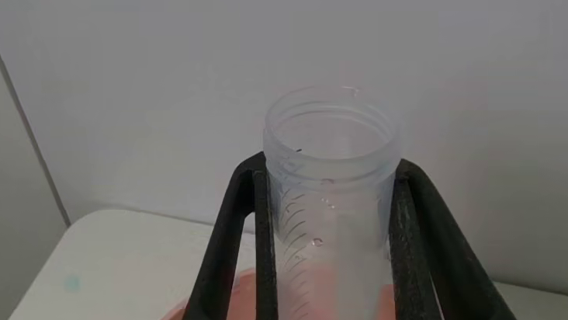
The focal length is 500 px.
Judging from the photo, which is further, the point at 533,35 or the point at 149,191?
the point at 149,191

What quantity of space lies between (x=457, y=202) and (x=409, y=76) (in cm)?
8.7

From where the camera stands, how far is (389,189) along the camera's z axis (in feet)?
0.381

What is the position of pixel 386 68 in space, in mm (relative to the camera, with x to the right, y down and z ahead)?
(45, -40, 222)

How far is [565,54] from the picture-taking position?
203 mm

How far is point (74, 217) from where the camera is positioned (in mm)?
344

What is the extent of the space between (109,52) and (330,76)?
0.106m

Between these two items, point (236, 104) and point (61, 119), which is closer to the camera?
point (236, 104)

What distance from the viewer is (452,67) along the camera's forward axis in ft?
0.708

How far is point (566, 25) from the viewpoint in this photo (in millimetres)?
194

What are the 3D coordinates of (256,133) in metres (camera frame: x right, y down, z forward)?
(-0.014, -0.013, 0.262)

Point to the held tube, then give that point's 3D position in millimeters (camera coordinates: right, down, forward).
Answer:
(331, 305), at (12, 37, 126)

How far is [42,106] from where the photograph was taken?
0.273m

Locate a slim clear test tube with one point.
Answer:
(328, 238)

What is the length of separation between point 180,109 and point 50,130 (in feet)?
0.277

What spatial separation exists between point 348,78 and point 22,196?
0.788 ft

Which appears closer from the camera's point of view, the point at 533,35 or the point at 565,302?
the point at 533,35

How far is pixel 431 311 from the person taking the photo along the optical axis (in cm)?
7.8

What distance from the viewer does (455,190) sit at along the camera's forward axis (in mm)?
266
